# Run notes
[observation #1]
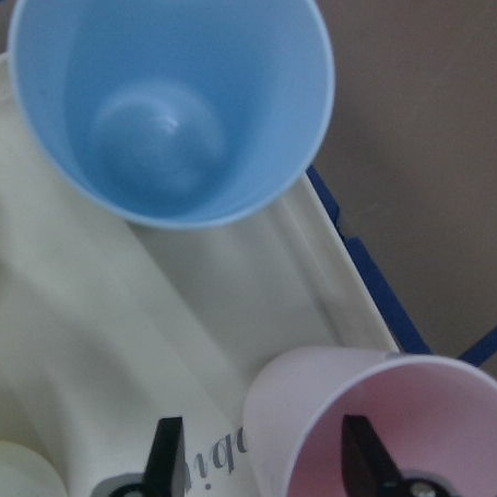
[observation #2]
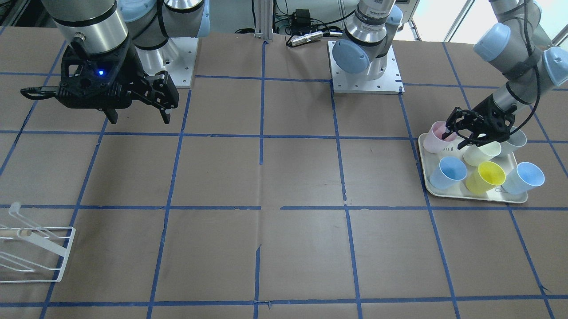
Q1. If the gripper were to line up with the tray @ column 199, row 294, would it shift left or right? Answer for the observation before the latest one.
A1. left

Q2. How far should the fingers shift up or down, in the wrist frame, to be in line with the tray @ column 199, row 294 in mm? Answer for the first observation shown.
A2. up by 39

